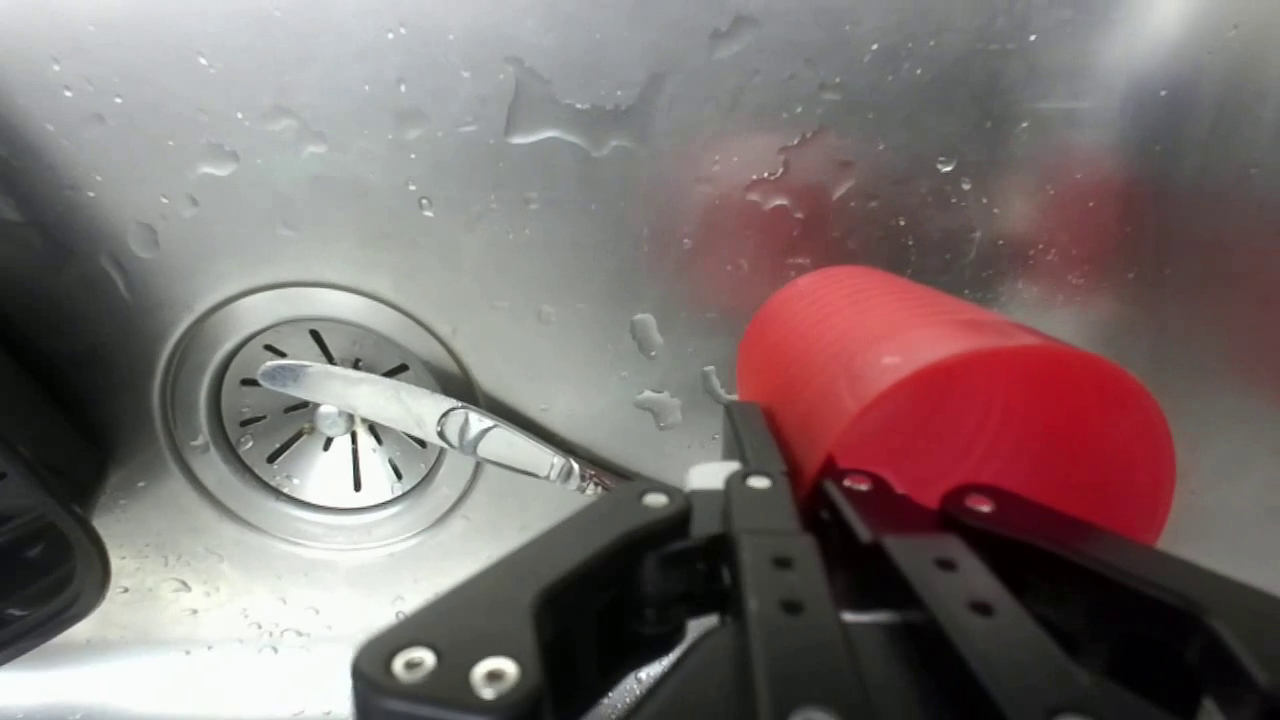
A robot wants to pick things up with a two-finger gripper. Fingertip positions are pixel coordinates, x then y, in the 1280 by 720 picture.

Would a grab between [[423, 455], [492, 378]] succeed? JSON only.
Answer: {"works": true}

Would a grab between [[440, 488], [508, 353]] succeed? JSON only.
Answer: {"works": true}

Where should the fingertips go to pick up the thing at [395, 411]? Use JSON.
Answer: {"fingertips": [[431, 457], [464, 370]]}

